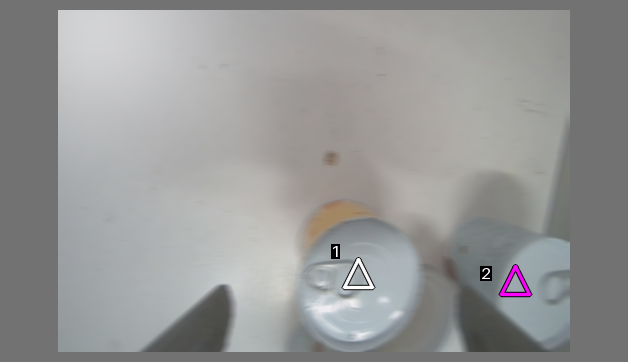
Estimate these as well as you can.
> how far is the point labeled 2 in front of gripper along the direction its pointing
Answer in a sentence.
The along-axis distance from the fingertips to the point labeled 2 works out to 1.7 inches.
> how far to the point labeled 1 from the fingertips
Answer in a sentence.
The distance from the fingertips to the point labeled 1 is 1.3 inches.
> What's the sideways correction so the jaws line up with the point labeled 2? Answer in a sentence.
I need to move sideways to line up with the point labeled 2, and the move is 4.9 inches right.
